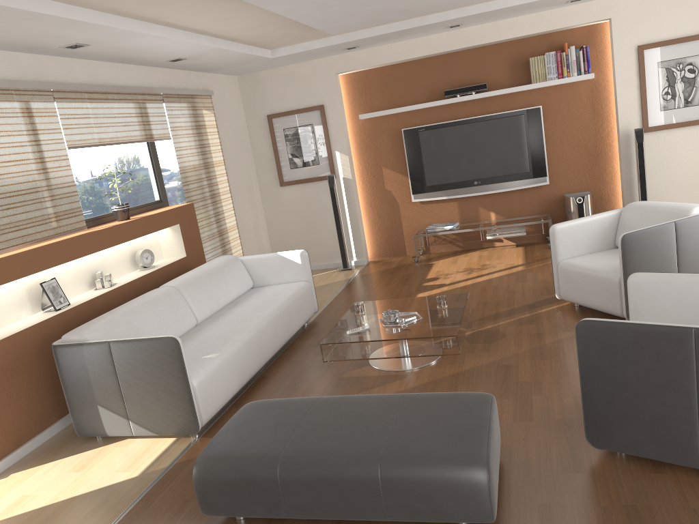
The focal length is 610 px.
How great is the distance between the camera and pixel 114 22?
3922 millimetres

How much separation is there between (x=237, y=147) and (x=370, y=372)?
4.02m

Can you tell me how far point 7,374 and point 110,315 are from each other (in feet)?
2.21

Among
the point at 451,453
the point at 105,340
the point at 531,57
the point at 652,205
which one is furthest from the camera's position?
the point at 531,57

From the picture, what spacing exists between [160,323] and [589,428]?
2853 mm

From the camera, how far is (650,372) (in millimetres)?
2465

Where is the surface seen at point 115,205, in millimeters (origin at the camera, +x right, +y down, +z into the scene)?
(-1959, -471, 5058)

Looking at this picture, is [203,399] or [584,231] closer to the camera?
[203,399]

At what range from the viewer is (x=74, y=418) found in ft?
12.2

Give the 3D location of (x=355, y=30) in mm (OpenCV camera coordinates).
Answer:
(65, -2322, 6066)

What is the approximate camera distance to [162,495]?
3031 mm

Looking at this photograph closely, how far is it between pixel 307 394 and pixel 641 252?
2.42 metres

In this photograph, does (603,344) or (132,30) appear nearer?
(603,344)

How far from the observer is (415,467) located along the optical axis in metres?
2.34

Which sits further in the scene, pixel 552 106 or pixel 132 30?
pixel 552 106

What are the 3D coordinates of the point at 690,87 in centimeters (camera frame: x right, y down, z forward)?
(347, -177, 616)

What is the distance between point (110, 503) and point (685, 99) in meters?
6.31

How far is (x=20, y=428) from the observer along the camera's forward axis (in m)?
3.76

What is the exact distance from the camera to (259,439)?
106 inches

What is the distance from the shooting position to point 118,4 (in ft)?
12.2

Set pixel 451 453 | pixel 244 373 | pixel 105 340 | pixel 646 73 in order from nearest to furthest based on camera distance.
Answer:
pixel 451 453 → pixel 105 340 → pixel 244 373 → pixel 646 73

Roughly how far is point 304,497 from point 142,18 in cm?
336

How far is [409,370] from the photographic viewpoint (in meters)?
4.05
